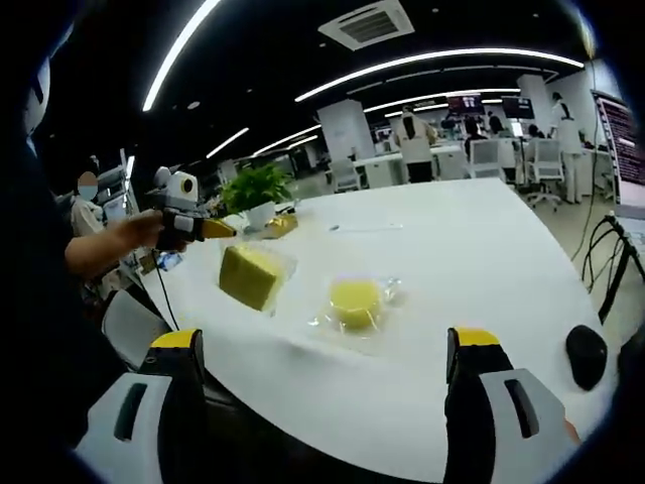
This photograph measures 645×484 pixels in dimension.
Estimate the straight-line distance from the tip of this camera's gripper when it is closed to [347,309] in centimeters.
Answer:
18.6

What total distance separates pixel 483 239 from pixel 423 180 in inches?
97.94

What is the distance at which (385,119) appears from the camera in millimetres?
5460

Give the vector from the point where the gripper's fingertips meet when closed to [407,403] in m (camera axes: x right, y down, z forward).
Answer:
(0.081, 0.127, 0.041)

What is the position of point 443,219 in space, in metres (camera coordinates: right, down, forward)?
(0.360, -0.058, 0.568)

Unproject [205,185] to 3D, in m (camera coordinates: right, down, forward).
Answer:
(-3.251, -1.466, 5.042)

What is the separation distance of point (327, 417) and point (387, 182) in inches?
127.93

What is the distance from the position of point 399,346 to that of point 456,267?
207mm

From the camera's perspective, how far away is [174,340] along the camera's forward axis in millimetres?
81

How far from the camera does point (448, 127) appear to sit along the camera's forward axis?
4810mm

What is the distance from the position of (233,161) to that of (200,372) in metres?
6.001

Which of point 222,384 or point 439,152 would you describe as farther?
point 439,152

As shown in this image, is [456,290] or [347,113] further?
[347,113]

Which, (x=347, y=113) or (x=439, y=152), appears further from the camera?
(x=347, y=113)

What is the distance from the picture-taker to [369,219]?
75.0 cm

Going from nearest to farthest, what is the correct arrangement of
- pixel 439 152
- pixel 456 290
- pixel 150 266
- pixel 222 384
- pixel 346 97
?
pixel 222 384 → pixel 456 290 → pixel 150 266 → pixel 439 152 → pixel 346 97

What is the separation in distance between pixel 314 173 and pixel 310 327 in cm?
577.6

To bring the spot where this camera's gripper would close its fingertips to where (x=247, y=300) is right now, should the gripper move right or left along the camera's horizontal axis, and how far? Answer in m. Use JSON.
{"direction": "left", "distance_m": 0.116}

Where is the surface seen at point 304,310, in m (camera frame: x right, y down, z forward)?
(-0.037, 0.136, 0.391)

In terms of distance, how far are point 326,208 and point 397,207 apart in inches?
16.11

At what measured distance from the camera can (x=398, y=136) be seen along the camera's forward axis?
241.5 centimetres

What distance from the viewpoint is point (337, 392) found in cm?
21.2

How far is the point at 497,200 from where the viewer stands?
0.564 metres

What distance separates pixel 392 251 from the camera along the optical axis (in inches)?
19.55

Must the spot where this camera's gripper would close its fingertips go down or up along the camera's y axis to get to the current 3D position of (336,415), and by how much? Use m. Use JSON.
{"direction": "down", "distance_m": 0.147}

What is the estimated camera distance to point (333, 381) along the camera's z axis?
0.229 meters

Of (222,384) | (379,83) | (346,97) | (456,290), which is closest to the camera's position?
(222,384)
